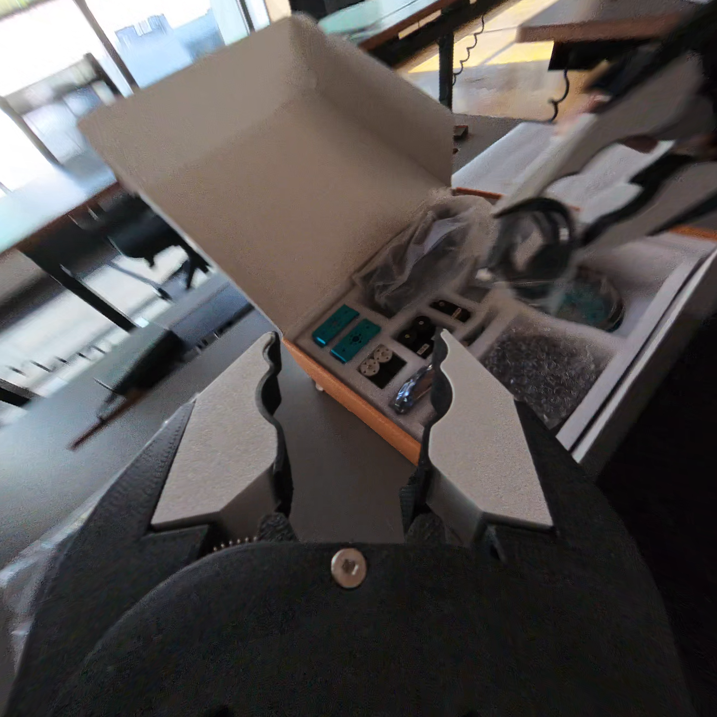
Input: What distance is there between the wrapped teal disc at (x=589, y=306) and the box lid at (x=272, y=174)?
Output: Close to 17.0 in.
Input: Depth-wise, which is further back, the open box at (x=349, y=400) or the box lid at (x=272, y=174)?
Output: The box lid sits farther back.
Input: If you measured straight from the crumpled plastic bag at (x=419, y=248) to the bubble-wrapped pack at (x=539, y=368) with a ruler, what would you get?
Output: 6.8 in or so.
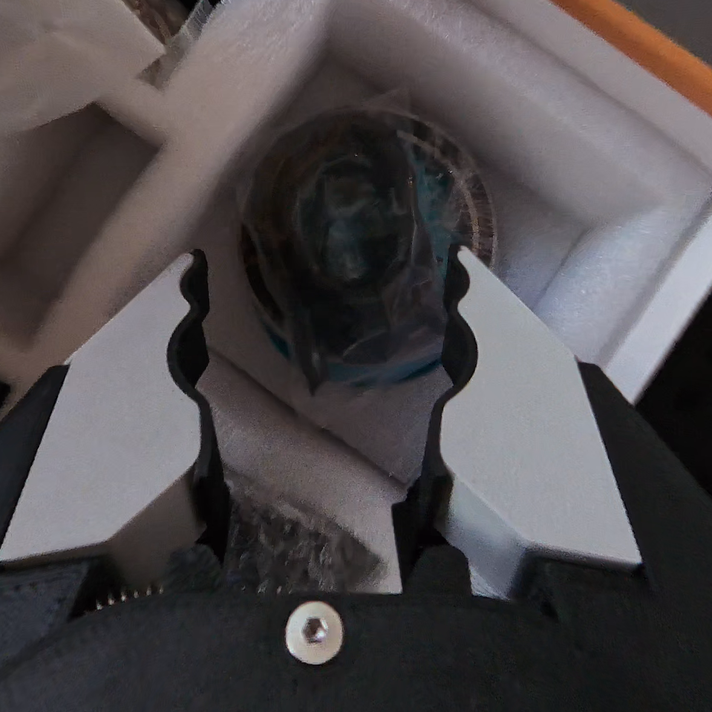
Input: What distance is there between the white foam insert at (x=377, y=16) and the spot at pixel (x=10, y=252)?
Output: Close to 6.0 in.
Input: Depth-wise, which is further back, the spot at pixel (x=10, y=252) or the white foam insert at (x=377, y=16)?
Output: The spot at pixel (x=10, y=252) sits farther back.
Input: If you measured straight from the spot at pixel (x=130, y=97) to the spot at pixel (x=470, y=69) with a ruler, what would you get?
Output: 3.9 in or so.
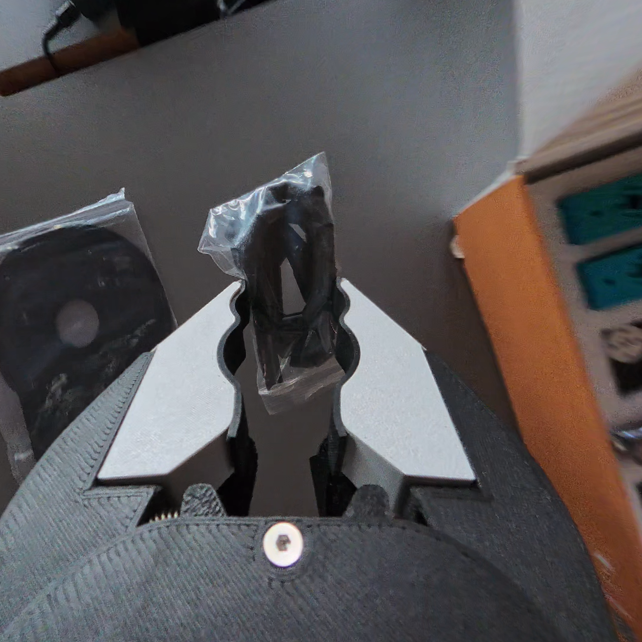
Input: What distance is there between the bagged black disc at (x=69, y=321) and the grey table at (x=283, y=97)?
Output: Close to 9.7 in.
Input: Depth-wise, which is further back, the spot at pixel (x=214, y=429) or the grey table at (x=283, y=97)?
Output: The grey table at (x=283, y=97) sits farther back.
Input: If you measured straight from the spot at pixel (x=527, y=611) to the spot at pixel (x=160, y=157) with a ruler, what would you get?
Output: 12.0 in or so.
